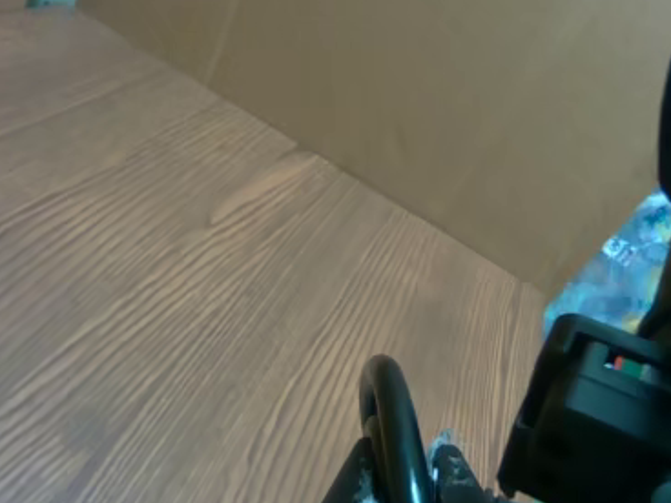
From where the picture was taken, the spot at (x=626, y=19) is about 64.4 cm away.
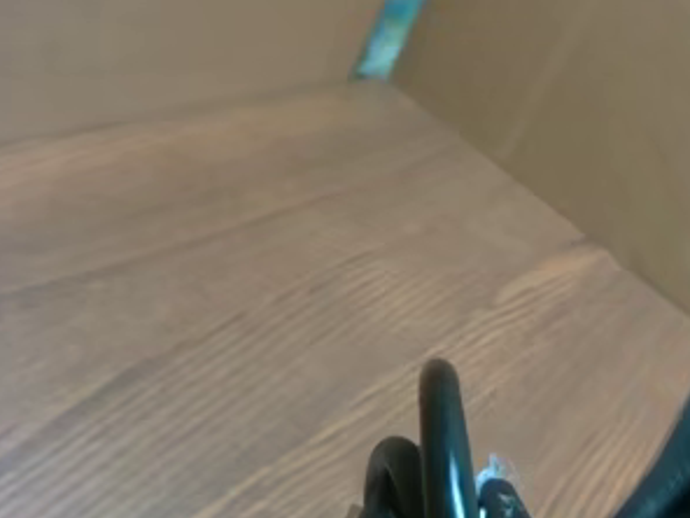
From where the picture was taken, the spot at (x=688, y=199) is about 86.2 cm away.
